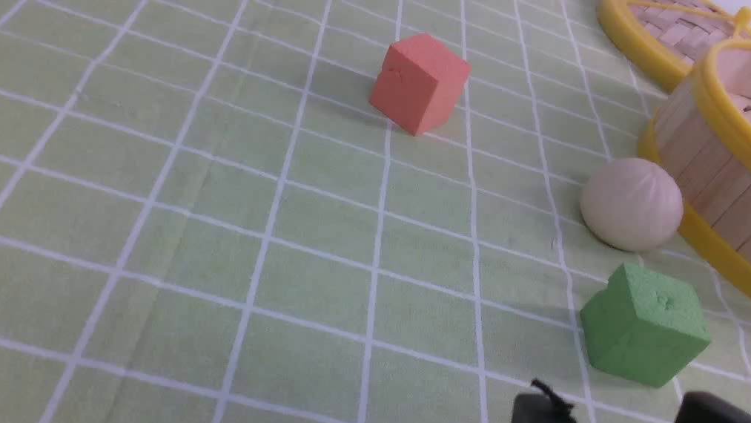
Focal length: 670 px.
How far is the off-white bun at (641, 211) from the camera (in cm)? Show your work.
True size ~ 5.1 cm
Endpoints: (591, 175), (673, 234)
Size in pixels = sqrt((673 - 591)**2 + (234 - 175)**2) = 101 px
Distance = focal length * true size / size in pixels = 670 * 5.1 / 101 = 33.8 cm
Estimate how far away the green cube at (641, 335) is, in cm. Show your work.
True size ~ 4.7 cm
Endpoints: (625, 378), (664, 275)
Size in pixels = sqrt((664 - 625)**2 + (378 - 275)**2) = 110 px
Distance = focal length * true size / size in pixels = 670 * 4.7 / 110 = 28.6 cm
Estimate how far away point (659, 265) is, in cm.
35.6
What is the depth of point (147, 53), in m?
0.328
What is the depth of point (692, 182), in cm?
38.0
